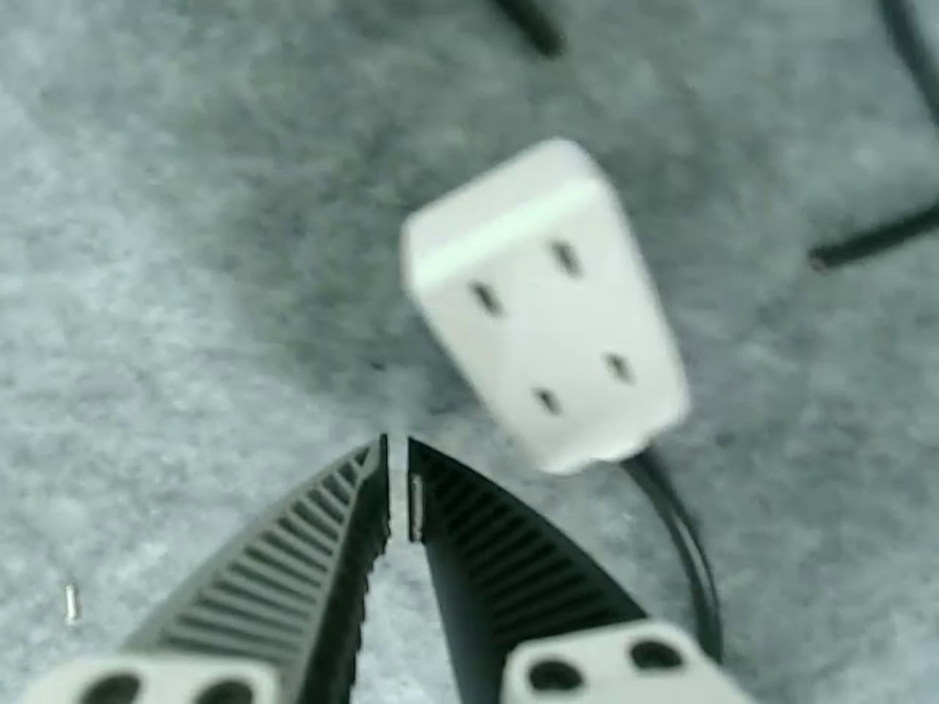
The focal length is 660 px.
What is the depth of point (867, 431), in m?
0.136
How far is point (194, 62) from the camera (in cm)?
9.9
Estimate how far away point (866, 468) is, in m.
0.140
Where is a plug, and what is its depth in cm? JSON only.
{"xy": [525, 275], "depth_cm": 9.5}
